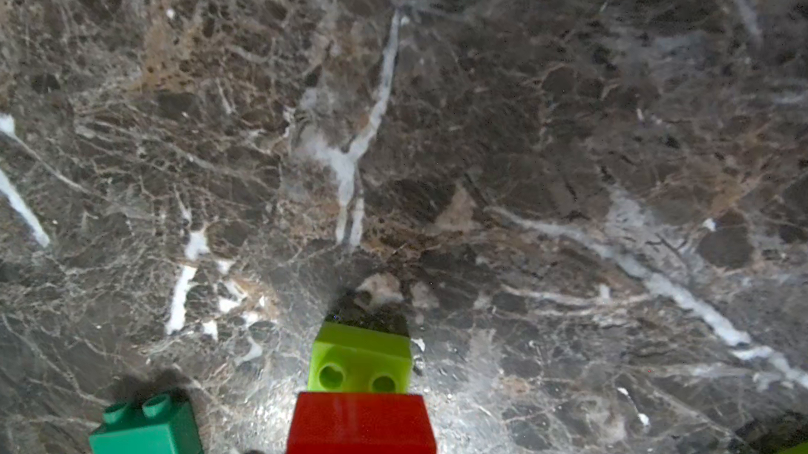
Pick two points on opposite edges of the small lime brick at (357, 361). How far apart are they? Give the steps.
True size ≈ 3.2 cm
Opposite edges: (311, 355), (412, 369)
Apparent size = √((412 - 311)² + (369 - 355)²) = 102 px
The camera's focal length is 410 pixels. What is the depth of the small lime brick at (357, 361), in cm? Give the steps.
Depth = focal length × true size / apparent size = 410 × 3.2 / 102 = 12.9 cm
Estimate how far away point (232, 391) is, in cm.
15.4
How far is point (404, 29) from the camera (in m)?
0.129
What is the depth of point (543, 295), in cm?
13.8
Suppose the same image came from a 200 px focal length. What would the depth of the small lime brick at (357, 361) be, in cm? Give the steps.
Depth = focal length × true size / apparent size = 200 × 3.2 / 102 = 6.3 cm
